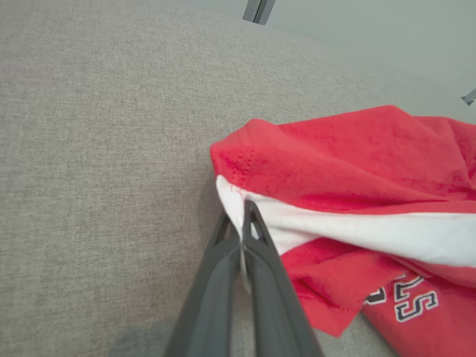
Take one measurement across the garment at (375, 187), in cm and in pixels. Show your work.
True size ≈ 14.3 cm
Edges: (375, 108), (375, 326)
Size in the image = 326 - 108 = 218 px
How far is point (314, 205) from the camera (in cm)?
13.0
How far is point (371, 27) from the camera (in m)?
0.662
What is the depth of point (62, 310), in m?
0.096
